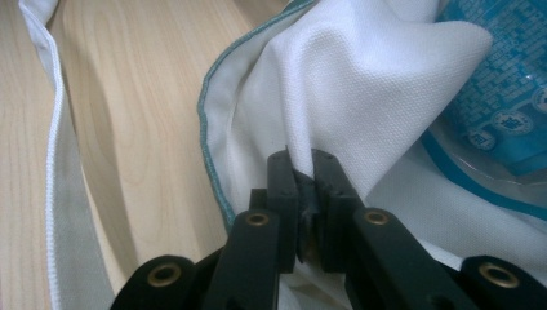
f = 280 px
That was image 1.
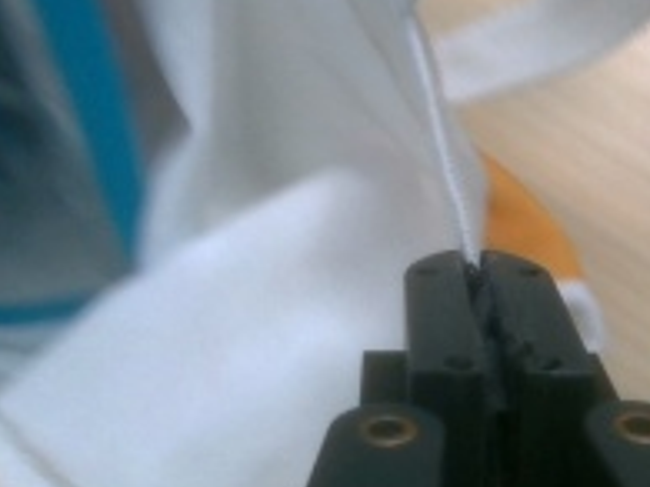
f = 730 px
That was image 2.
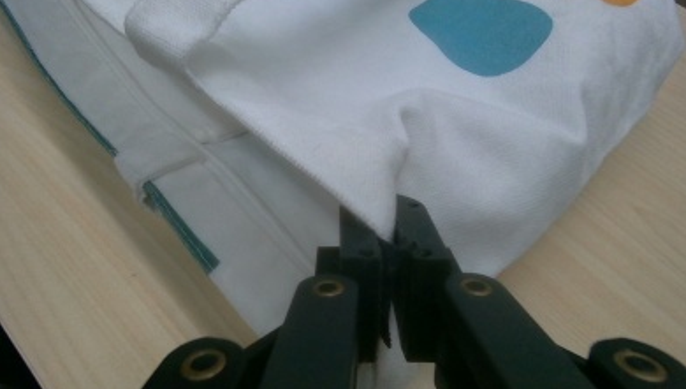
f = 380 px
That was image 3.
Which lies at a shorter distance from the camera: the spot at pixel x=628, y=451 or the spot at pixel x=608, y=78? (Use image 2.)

The spot at pixel x=628, y=451.

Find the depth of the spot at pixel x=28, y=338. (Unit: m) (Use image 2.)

~0.197 m.

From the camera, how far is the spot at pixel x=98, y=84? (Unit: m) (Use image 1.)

~0.165 m.

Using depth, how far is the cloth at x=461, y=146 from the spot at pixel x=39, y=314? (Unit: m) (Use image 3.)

~0.168 m.

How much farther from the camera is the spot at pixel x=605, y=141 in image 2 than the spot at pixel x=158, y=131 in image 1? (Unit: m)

0.081 m.

